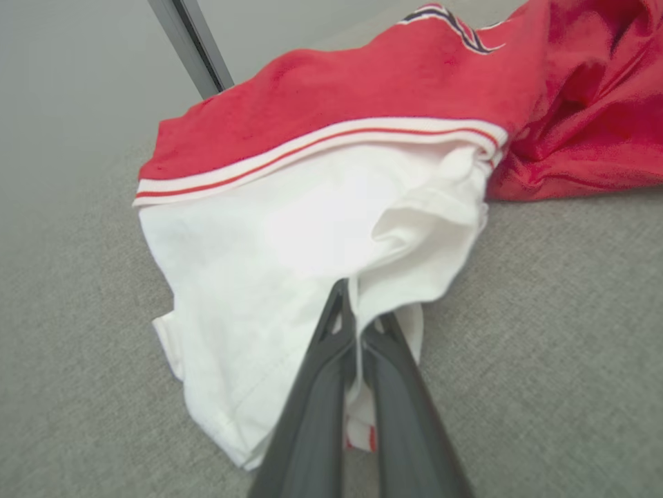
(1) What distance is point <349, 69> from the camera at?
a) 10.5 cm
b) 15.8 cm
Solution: b
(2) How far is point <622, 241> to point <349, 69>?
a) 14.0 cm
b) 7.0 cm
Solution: a
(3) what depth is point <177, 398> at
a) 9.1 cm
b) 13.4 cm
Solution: b
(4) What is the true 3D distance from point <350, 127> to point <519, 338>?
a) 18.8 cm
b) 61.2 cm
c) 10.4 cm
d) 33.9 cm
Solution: c
